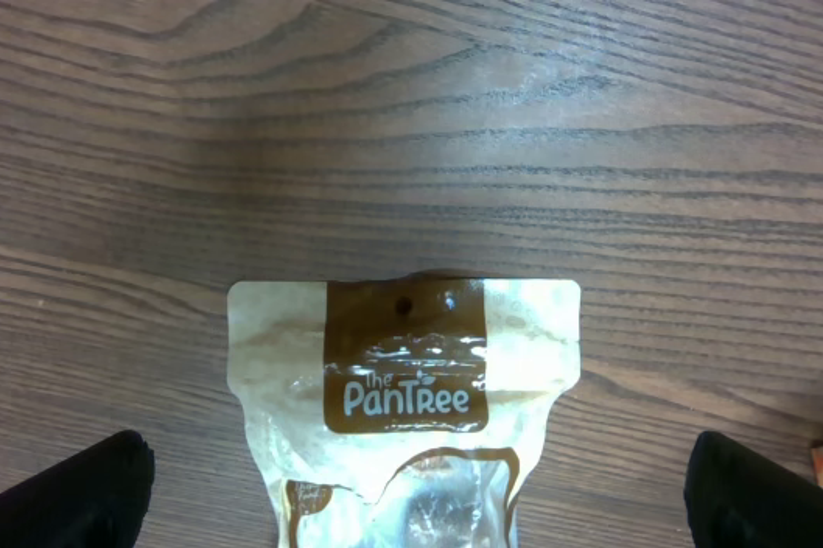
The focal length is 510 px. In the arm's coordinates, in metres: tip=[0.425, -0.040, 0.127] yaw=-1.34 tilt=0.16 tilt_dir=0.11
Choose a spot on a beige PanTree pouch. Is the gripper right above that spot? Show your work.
Beige PanTree pouch: pixel (400, 375)
Spot straight below the gripper: (403, 269)
Gap right in the image ≈ -0.001 m
Gap up in the image ≈ -0.041 m
Image right, in the arm's axes = (cos(yaw), sin(yaw)) = (cos(-1.34), sin(-1.34)) = (0.229, -0.973)
Image up, in the arm's axes = (-sin(yaw), cos(yaw)) = (0.973, 0.229)
Move = gap right · image right + gap up · image up = -0.001 · (0.229, -0.973) + (-0.041) · (0.973, 0.229) = (-0.040, -0.008) m
New position = tip + move = (0.425, -0.040) + (-0.040, -0.008) = (0.385, -0.048) m
Distance to move = √((-0.040)² + (-0.008)²) = 0.041 m
Lined up (within 0.02 m)? 0.041 ≥ 0.02, so no
